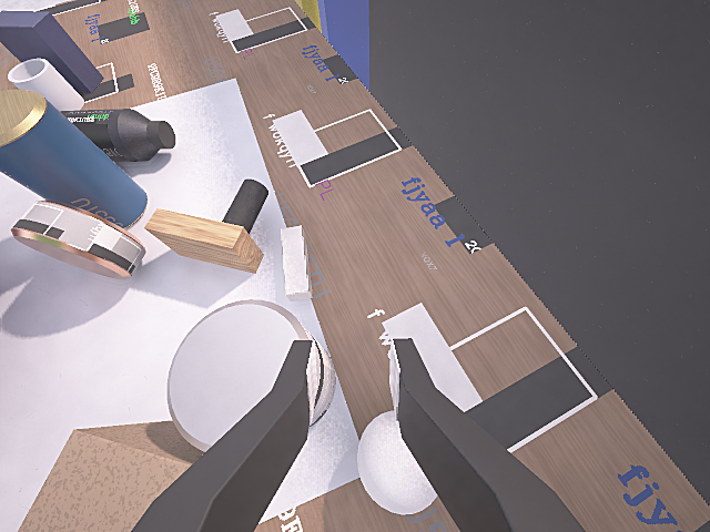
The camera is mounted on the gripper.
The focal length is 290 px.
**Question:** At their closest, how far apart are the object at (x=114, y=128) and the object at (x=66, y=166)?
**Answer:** 2.4 cm

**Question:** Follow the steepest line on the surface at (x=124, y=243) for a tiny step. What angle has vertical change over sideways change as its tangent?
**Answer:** 83°

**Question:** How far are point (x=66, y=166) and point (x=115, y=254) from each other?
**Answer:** 8.4 cm

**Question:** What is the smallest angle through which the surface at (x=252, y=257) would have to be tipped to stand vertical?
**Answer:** 0°

